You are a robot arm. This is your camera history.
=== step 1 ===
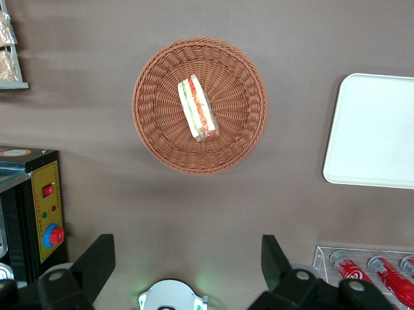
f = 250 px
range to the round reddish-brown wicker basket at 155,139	58.5 cm
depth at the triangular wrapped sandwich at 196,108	50.1 cm
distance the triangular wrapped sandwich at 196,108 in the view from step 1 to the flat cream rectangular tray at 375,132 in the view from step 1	43.9 cm
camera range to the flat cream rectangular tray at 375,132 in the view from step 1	60.0 cm
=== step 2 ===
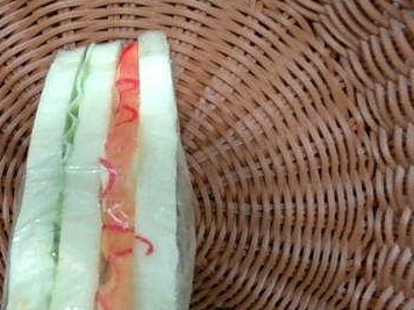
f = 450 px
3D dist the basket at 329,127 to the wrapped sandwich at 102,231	11.9 cm
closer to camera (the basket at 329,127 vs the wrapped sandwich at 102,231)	the wrapped sandwich
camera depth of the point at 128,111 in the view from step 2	14.8 cm
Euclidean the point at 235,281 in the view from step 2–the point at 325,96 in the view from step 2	9.3 cm
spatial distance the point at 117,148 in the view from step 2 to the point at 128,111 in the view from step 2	1.4 cm
